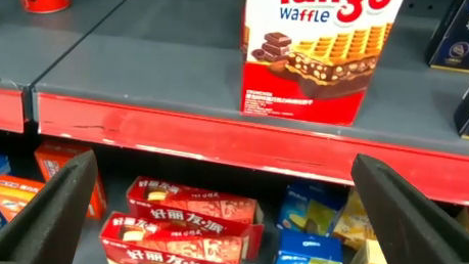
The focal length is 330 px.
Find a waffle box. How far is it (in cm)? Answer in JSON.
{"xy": [319, 29], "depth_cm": 23.4}
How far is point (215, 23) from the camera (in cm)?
43.1
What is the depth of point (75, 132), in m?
0.318
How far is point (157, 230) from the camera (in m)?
0.566
